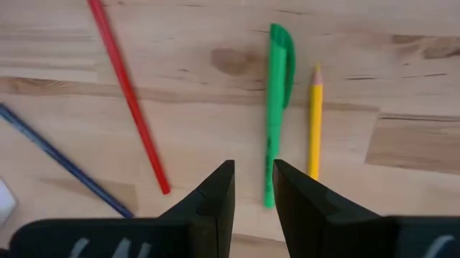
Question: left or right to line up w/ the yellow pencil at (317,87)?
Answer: Right, judging by the image.

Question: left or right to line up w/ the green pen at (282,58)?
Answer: Right, judging by the image.

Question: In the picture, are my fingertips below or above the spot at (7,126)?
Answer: In the picture, the fingertips are below the spot at (7,126).

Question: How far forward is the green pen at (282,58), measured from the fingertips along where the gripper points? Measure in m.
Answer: 0.055 metres or so.

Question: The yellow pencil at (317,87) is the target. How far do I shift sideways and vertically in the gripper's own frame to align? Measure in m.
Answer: It's 0.044 metres right and 0.029 metres up.

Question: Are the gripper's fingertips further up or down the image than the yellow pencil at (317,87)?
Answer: The gripper's fingertips are further down in the image.

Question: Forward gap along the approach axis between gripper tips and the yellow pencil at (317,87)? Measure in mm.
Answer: 57 millimetres from the fingertips.

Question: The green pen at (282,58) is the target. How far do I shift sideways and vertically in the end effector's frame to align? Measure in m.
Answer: Go 0.019 metres right and 0.047 metres up.

